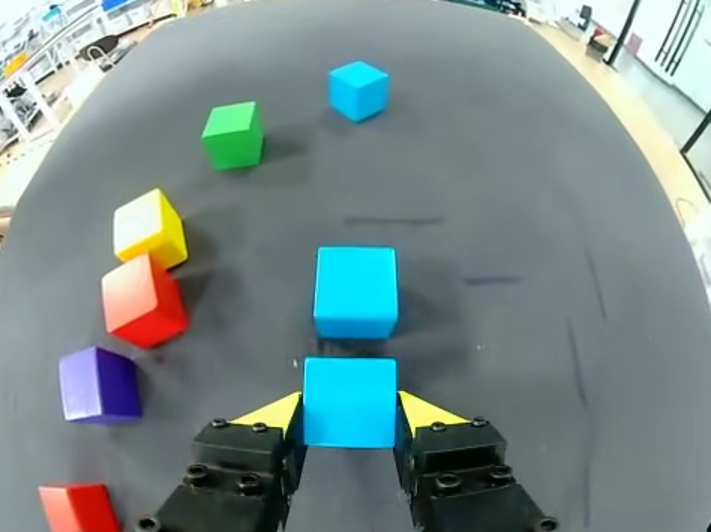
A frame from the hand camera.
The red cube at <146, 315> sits eleven centimetres from the camera.
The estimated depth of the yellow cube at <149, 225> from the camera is twelve centimetres.
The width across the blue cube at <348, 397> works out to three centimetres.
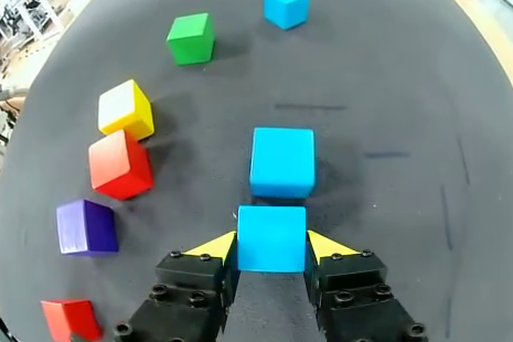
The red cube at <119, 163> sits eleven centimetres from the camera.
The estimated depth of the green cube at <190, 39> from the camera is fifteen centimetres.
